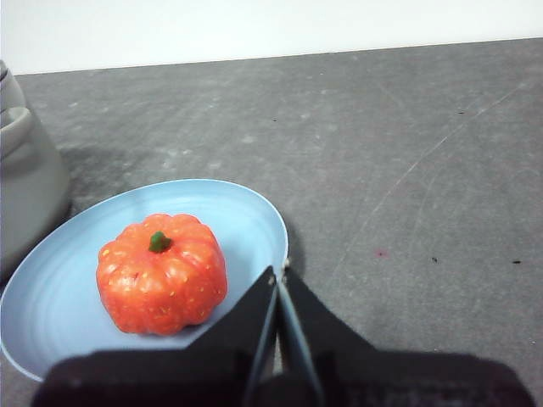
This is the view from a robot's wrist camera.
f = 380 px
Question: What's the range from the camera to the spot at pixel (338, 330), in cm? Leave out the unit.
Answer: 8.7

Question: What's the range from the camera to the spot at pixel (116, 256), in cm? Leave out the unit.
Answer: 23.2

Question: What's the range from the camera to the spot at pixel (356, 272), in cm? Leave out the unit.
Answer: 27.5

